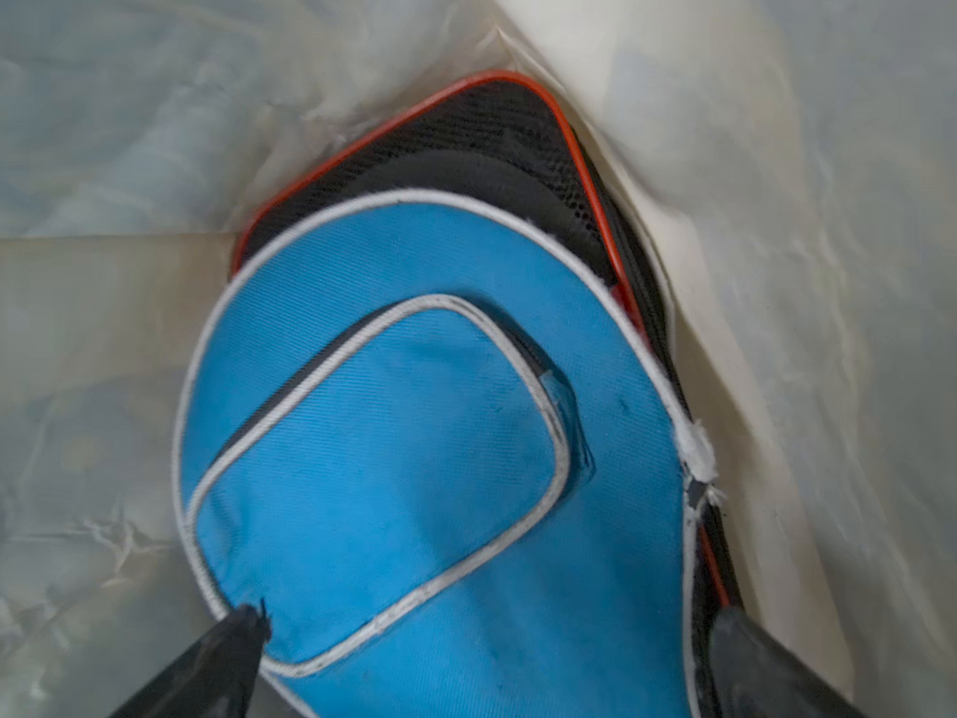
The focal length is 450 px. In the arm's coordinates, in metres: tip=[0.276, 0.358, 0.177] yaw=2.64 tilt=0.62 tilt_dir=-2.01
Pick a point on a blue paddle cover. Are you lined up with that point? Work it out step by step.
Blue paddle cover: at (445, 451)
Where the gripper would land if lowered straight down: (490, 563)
Offset right in the image ≈ -0.015 m
Offset up in the image ≈ 0.034 m
Image right, in the arm's axes = (cos(yaw), sin(yaw)) = (cos(2.64), sin(2.64)) = (-0.877, 0.481)
Image up, in the arm's axes = (-sin(yaw), cos(yaw)) = (-0.481, -0.877)
Move = offset right × image right + offset up × image up = -0.015 × (-0.877, 0.481) + 0.034 × (-0.481, -0.877) = (-0.003, -0.037) m
New position = tip + move = (0.276, 0.358) + (-0.003, -0.037) = (0.273, 0.321) m
Length of the move = √((-0.003)² + (-0.037)²) = 0.037 m
Lined up (within 0.02 m)? 0.037 ≥ 0.02, so no
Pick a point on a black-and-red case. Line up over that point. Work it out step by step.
Black-and-red case: at (480, 142)
Where the gripper would land if lowered straight down: (490, 563)
Offset right in the image ≈ -0.004 m
Offset up in the image ≈ 0.130 m
Image right, in the arm's axes = (cos(yaw), sin(yaw)) = (cos(2.64), sin(2.64)) = (-0.877, 0.481)
Image up, in the arm's axes = (-sin(yaw), cos(yaw)) = (-0.481, -0.877)
Move = offset right × image right + offset up × image up = -0.004 × (-0.877, 0.481) + 0.130 × (-0.481, -0.877) = (-0.059, -0.116) m
New position = tip + move = (0.276, 0.358) + (-0.059, -0.116) = (0.217, 0.242) m
Length of the move = √((-0.059)² + (-0.116)²) = 0.130 m
Already lined up (within 0.02 m)? 0.130 ≥ 0.02, so no
